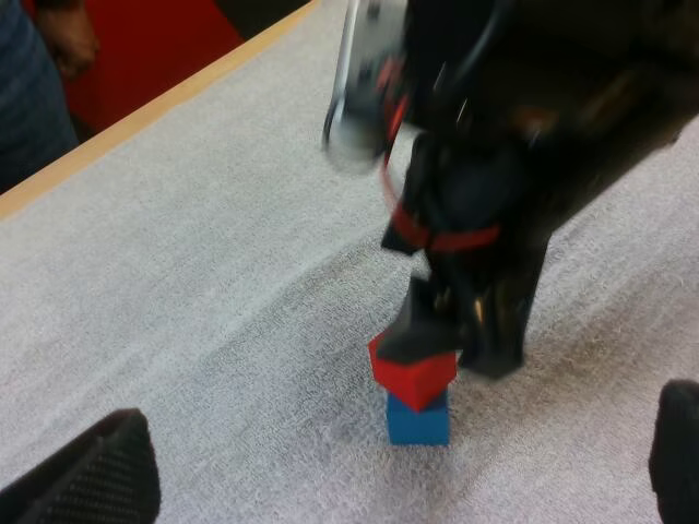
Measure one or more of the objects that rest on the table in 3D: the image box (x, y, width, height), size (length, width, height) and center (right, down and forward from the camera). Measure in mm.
- blue cube: [387, 391, 62, 54], [39, 15, 40], [45, 106, 433] mm

